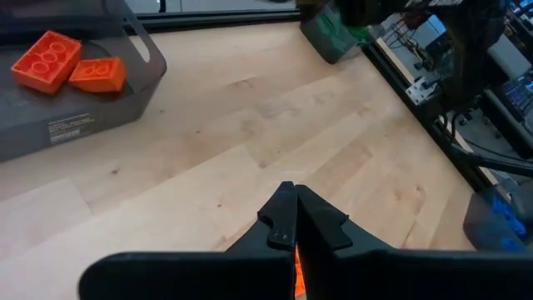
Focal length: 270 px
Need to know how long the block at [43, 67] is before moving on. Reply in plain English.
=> Approximately 6.8 cm.
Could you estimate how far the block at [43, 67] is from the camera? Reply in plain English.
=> 27.6 cm.
